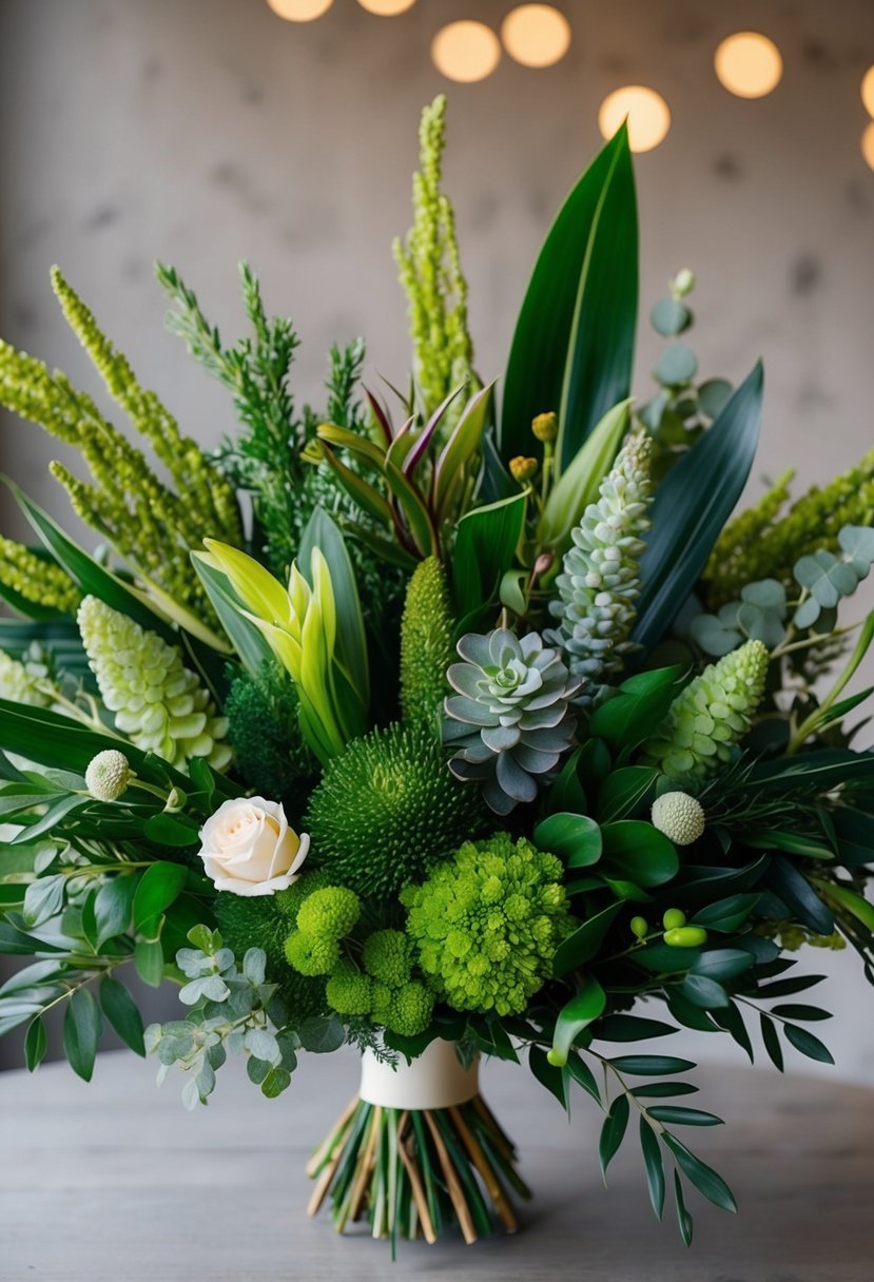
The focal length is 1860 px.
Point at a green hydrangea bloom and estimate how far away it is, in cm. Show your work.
Position in the image: (489, 924)
Edge pixels: (459, 1009), (522, 837)
Size in the image = √((522 - 459)² + (1009 - 837)²) = 183 px
Actual size ≈ 7.4 cm
Depth = focal length · actual size / size in the image = 1860 · 7.4 / 183 = 75.2 cm
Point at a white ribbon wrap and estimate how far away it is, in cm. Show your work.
Position in the image: (420, 1080)
Edge pixels: (362, 1084), (479, 1075)
Size in the image = √((479 - 362)² + (1084 - 1075)²) = 117 px
Actual size ≈ 5.5 cm
Depth = focal length · actual size / size in the image = 1860 · 5.5 / 117 = 87.4 cm
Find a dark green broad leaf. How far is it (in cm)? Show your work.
Position in the image: (577, 312)
Edge pixels: (530, 452), (623, 124)
Size in the image = √((623 - 530)² + (452 - 124)²) = 341 px
Actual size ≈ 16.5 cm
Depth = focal length · actual size / size in the image = 1860 · 16.5 / 341 = 90.0 cm
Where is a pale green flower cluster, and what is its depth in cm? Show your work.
Position in the image: (434, 276)
Edge pixels: (427, 107), (445, 427)
Size in the image = √((445 - 427)² + (427 - 107)²) = 321 px
Actual size ≈ 15.6 cm
Depth = focal length · actual size / size in the image = 1860 · 15.6 / 321 = 90.4 cm
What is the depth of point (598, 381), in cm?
90.6
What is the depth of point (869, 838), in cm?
82.4
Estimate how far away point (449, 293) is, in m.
0.906
